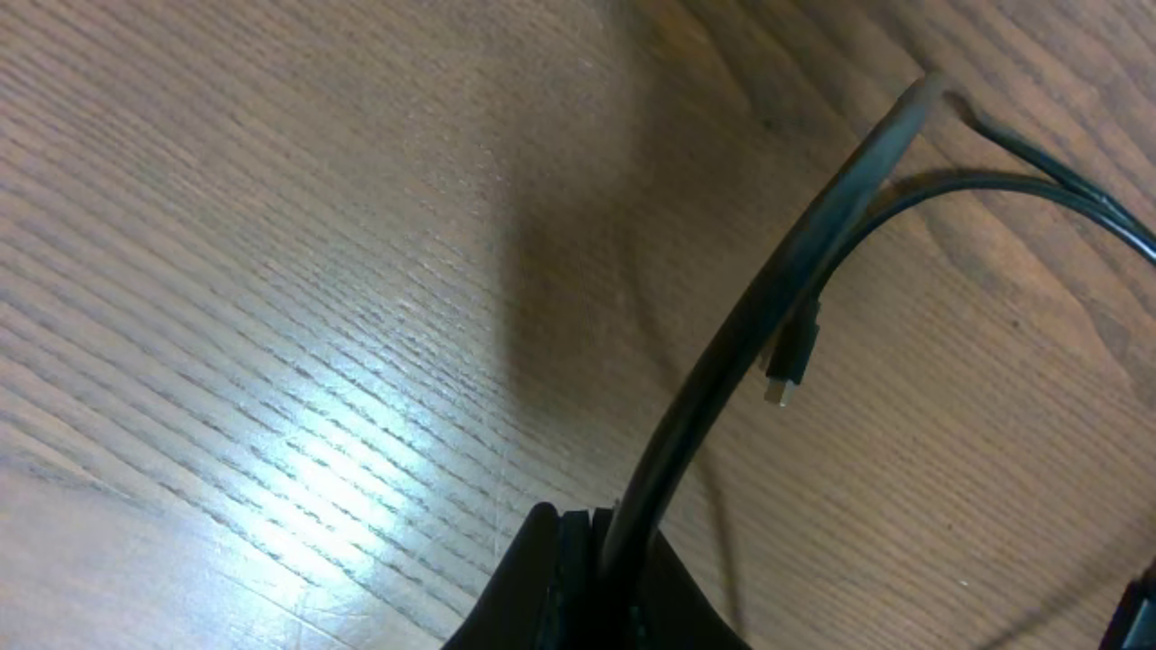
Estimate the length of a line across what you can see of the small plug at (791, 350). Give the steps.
Physical size ~ 3.2 cm
Endpoints: (774, 401), (809, 301)
Size in pixels = sqrt((809 - 774)**2 + (401 - 301)**2) = 106 px
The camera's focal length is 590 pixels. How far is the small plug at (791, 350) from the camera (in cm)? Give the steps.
Depth = focal length * physical size / size in pixels = 590 * 3.2 / 106 = 17.8 cm
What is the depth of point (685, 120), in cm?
16.5
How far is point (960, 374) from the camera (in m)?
0.184
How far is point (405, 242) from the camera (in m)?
0.159
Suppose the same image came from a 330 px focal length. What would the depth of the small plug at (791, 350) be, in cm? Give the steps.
Depth = focal length * physical size / size in pixels = 330 * 3.2 / 106 = 10.0 cm
